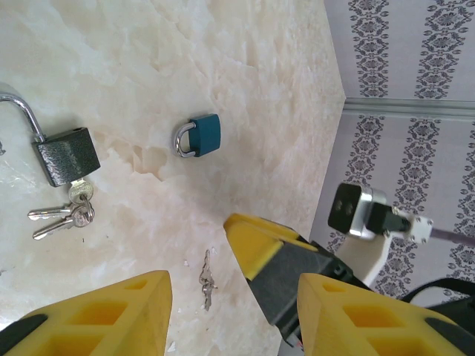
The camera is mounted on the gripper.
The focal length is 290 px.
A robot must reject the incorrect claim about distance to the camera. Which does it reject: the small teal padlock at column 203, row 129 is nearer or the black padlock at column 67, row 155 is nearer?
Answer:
the small teal padlock is nearer
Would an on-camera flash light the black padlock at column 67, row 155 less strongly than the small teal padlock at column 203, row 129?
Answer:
no
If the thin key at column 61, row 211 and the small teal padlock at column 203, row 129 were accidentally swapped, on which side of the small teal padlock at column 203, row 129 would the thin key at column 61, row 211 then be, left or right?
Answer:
right
